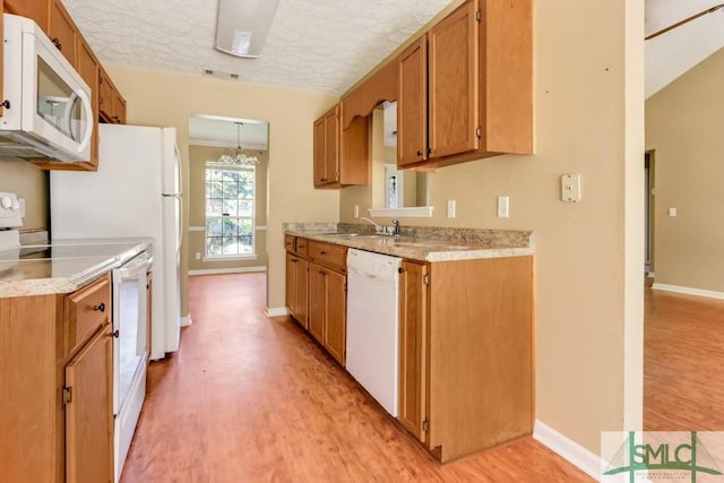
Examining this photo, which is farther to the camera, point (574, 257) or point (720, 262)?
point (720, 262)

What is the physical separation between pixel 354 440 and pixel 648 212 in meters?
6.52

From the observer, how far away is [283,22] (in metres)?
2.60

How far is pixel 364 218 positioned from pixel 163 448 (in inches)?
92.6

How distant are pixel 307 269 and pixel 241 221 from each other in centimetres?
463

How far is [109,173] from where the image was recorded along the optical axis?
2.52 m

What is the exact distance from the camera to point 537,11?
5.65ft

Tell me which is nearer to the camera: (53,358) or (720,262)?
(53,358)

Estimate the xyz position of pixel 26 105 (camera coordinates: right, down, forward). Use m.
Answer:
(-1.19, -0.48, 1.31)

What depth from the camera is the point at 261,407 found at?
2045 mm

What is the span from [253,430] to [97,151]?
199 cm

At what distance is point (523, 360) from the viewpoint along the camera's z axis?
5.78ft

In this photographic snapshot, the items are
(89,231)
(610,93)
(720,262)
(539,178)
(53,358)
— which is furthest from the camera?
(720,262)

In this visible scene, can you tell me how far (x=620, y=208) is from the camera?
1.41m

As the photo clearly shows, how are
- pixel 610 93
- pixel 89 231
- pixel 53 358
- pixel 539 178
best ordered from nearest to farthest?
pixel 53 358 → pixel 610 93 → pixel 539 178 → pixel 89 231

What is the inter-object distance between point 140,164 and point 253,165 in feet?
15.8

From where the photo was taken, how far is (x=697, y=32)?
4043 mm

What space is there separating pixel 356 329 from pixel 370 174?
1713mm

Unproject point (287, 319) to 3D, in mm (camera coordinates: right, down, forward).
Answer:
(-772, 814, 3865)

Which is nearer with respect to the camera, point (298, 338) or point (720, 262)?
point (298, 338)

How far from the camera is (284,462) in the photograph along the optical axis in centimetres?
159

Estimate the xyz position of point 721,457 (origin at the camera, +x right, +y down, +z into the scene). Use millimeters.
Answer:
(1523, 916, 1572)

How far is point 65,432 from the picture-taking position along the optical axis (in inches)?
37.3
